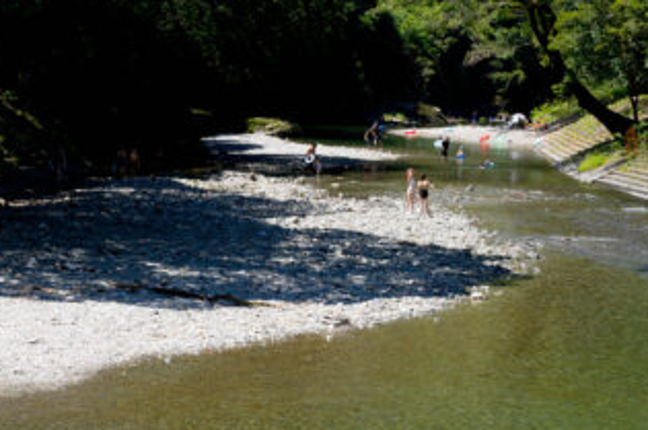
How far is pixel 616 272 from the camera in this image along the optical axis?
26.9 m

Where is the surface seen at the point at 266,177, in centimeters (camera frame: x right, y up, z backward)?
(-279, 175, -4741)

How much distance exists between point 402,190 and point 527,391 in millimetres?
29523

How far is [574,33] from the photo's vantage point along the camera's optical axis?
179 feet

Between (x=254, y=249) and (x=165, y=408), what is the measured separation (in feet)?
41.0

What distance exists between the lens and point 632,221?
3673cm

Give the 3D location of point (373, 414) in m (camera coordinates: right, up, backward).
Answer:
(0.72, -2.95, -14.64)

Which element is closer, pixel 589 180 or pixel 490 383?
pixel 490 383

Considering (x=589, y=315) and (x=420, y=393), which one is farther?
(x=589, y=315)

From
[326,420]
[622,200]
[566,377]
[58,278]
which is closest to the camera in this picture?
[326,420]

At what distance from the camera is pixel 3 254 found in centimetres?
2335

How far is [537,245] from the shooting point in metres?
30.7

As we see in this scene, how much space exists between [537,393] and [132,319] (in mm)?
7523

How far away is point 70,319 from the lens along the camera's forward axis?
18.2 meters

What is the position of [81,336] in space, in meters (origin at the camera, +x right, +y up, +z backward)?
(-4.35, -2.17, -17.33)

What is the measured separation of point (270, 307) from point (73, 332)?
4.61 metres

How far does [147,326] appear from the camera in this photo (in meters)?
18.3

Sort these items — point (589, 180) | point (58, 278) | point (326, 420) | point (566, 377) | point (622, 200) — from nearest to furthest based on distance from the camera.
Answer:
point (326, 420) → point (566, 377) → point (58, 278) → point (622, 200) → point (589, 180)

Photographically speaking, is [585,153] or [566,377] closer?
[566,377]

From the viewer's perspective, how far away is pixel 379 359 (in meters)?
17.6

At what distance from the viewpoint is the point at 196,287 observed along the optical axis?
854 inches

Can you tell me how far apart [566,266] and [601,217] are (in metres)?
11.1

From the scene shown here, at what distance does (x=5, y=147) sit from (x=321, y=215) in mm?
13899
